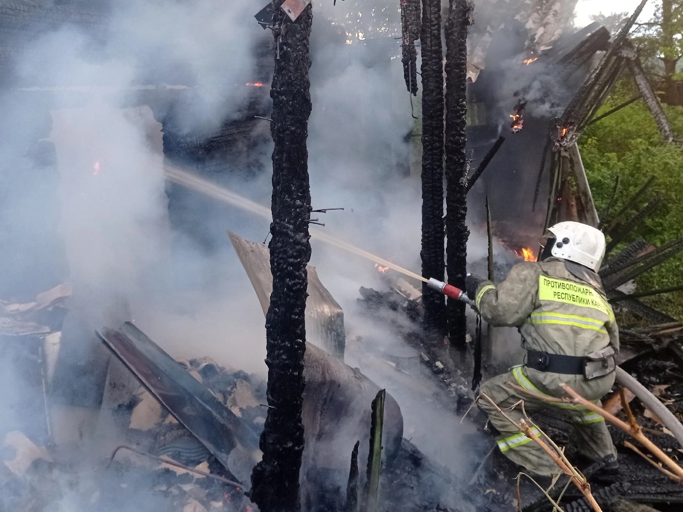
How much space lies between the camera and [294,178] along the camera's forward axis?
365 centimetres

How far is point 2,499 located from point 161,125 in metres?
4.96

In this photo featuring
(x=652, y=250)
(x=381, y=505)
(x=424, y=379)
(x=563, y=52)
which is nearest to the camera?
(x=381, y=505)

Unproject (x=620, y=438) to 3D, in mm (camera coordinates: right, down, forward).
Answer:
(2634, 1709, 5757)

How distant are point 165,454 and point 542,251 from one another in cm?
363

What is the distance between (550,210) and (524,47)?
134 inches

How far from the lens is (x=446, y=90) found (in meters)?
5.90

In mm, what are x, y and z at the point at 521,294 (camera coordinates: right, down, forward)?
(1389, 294, 4638)

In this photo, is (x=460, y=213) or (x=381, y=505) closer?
(x=381, y=505)

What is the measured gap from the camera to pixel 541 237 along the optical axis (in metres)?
9.95

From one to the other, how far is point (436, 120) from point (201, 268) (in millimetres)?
4752

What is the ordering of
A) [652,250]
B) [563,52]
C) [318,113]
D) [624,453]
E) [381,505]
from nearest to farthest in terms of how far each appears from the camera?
[381,505] → [624,453] → [652,250] → [563,52] → [318,113]

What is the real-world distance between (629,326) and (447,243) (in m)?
3.10

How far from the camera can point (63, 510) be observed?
4.65m

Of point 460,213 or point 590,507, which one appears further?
point 460,213

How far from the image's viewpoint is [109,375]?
221 inches

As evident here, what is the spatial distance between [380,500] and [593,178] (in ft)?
31.7

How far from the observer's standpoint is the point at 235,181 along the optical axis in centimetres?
995

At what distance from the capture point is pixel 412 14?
6.18m

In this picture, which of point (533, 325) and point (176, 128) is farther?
point (176, 128)

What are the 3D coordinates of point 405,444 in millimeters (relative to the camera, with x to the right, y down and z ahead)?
(535, 1549, 5056)

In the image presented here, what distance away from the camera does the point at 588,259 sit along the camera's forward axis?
479cm

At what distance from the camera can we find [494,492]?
4.96 metres
